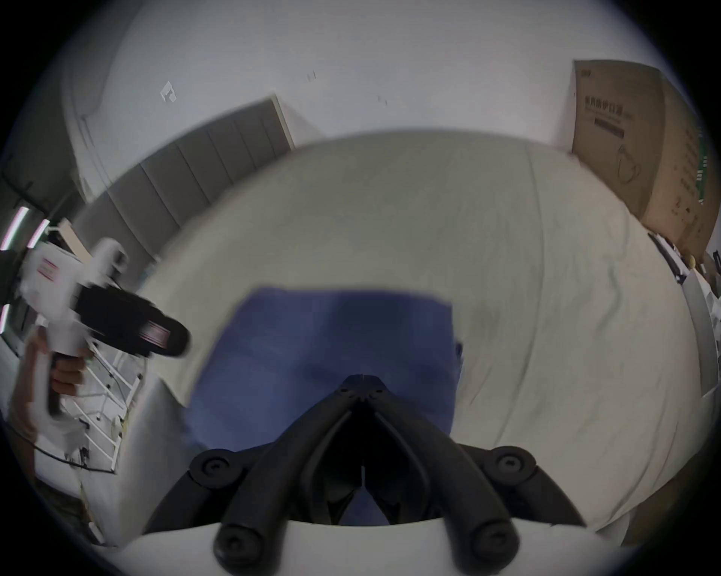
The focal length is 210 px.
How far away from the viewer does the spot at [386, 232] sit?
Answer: 294 mm.
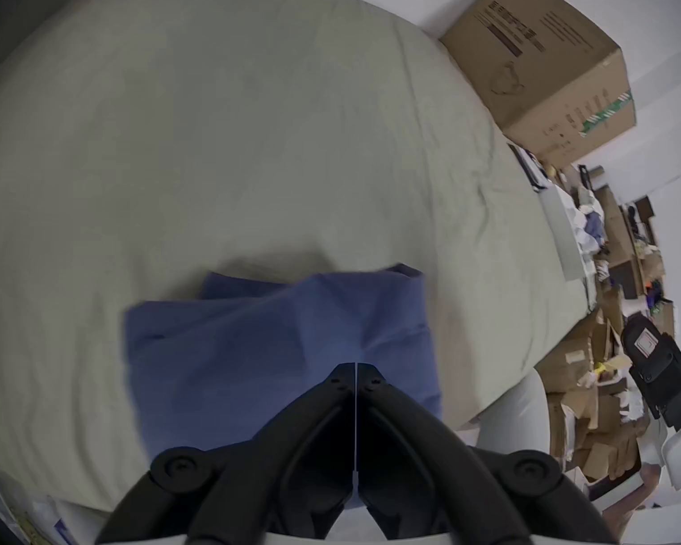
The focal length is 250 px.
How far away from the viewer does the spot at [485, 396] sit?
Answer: 272 mm.
